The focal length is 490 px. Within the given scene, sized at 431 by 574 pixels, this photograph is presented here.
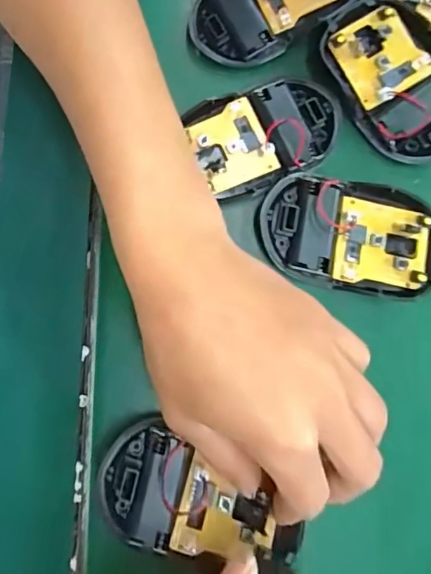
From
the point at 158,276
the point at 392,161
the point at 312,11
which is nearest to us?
the point at 158,276

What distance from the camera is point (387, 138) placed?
279 mm

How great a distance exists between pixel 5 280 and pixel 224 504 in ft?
0.495

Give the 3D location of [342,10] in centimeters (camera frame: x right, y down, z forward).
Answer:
(7.3, -15.5, 25.8)

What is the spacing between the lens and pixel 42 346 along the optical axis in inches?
10.64

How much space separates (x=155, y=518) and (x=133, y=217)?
146 millimetres

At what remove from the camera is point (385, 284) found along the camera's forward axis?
0.288 metres

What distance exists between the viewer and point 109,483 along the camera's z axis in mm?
272

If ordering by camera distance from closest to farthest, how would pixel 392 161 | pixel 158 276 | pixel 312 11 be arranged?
pixel 158 276 < pixel 312 11 < pixel 392 161

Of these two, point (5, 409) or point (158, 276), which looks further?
point (5, 409)

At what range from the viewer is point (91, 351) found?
278 millimetres

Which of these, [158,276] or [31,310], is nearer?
[158,276]

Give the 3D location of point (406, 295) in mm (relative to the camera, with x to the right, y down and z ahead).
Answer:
(98, -1, 288)

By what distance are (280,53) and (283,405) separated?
189 millimetres

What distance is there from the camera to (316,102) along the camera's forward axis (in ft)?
0.881

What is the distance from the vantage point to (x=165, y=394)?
0.225 meters

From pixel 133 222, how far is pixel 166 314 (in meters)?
0.040

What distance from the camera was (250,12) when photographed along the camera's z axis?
0.255m

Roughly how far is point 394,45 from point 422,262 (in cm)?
11.9

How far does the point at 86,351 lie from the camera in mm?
277

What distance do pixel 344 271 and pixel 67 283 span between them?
148 millimetres

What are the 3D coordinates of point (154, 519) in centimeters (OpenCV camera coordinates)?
(-3.2, 10.2, 27.0)
